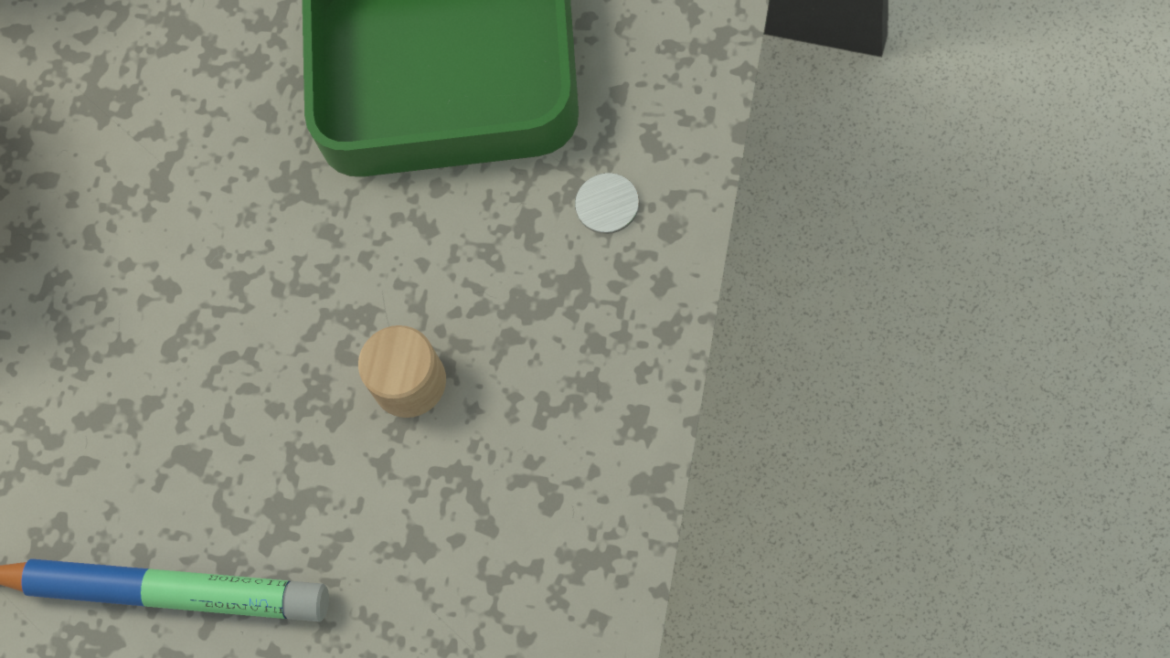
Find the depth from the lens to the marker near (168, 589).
About 73.8 centimeters.
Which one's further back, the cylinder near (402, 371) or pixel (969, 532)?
Pixel (969, 532).
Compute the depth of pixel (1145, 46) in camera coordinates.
About 160.5 centimeters.
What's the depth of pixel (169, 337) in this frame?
About 78.7 centimeters.
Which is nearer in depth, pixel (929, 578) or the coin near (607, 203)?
The coin near (607, 203).
